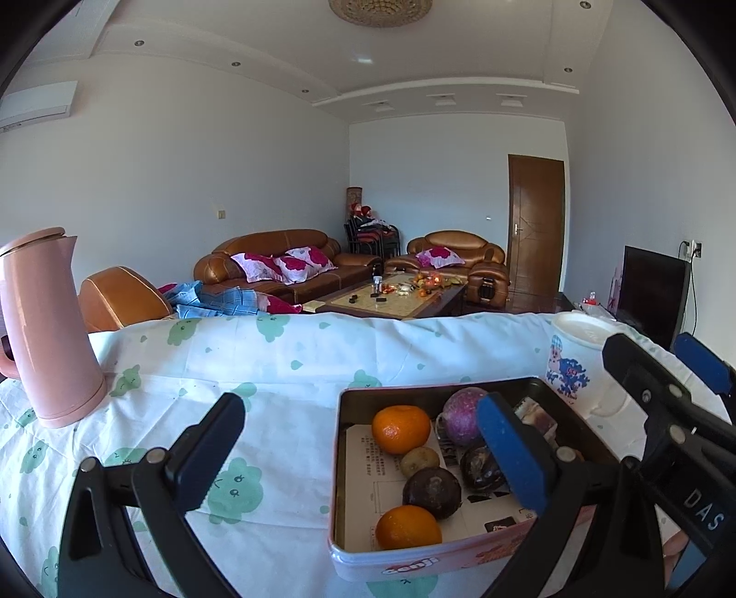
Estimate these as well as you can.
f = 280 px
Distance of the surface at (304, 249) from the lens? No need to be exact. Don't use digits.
Three hundred five centimetres
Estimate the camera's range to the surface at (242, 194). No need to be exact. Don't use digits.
Two hundred sixty-nine centimetres
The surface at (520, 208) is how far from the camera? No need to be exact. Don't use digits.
Three hundred forty-four centimetres
